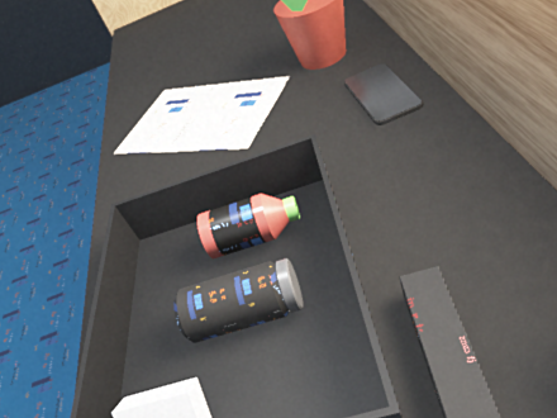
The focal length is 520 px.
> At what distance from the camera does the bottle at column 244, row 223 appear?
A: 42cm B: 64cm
B
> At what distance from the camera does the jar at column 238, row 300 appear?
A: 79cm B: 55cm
B
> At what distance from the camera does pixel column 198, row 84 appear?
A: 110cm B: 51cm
A
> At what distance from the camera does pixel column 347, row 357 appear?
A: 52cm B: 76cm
A
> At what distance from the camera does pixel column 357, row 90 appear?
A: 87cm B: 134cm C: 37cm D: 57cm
A
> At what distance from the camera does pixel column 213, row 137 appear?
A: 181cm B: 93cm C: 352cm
B
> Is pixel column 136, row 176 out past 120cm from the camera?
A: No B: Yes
A
